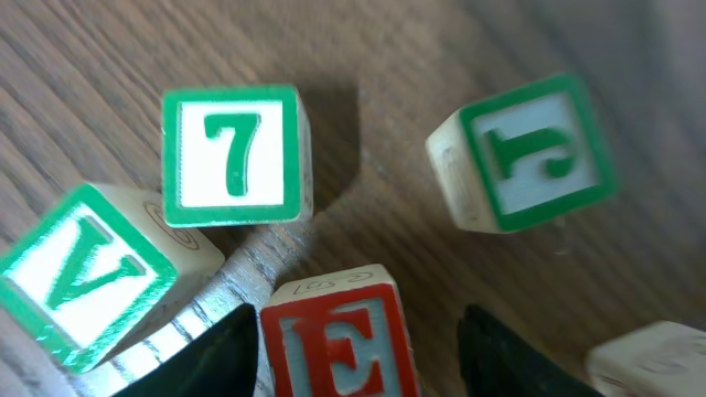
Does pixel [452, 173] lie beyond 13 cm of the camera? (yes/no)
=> no
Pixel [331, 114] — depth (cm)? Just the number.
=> 10.9
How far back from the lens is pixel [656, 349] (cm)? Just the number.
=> 9.8
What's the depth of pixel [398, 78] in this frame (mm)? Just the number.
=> 111
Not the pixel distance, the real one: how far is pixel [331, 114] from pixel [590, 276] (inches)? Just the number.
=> 3.7
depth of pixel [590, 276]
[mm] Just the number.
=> 109
